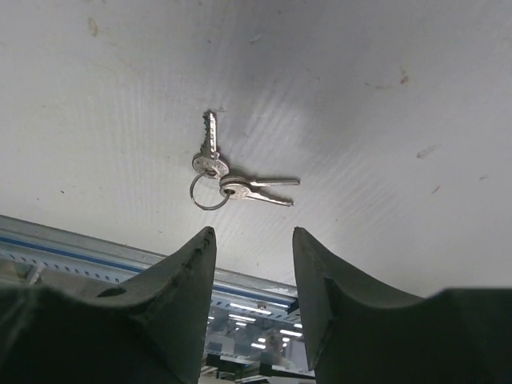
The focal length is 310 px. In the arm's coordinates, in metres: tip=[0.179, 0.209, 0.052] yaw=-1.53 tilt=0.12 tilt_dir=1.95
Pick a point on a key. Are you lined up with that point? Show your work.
Key: pixel (209, 163)
Where the gripper would land: (262, 176)
Offset right in the image: about -0.029 m
Offset up in the image: about 0.007 m
Image right, in the arm's axes = (cos(yaw), sin(yaw)) = (cos(-1.53), sin(-1.53)) = (0.041, -0.999)
Image up, in the arm's axes = (-sin(yaw), cos(yaw)) = (0.999, 0.041)
Move = offset right * image right + offset up * image up = -0.029 * (0.041, -0.999) + 0.007 * (0.999, 0.041) = (0.006, 0.029) m
New position = tip + move = (0.179, 0.209) + (0.006, 0.029) = (0.185, 0.238) m
Distance to move = sqrt(0.006^2 + 0.029^2) = 0.030 m
Lined up (within 0.02 m)? 0.030 >= 0.02, so no
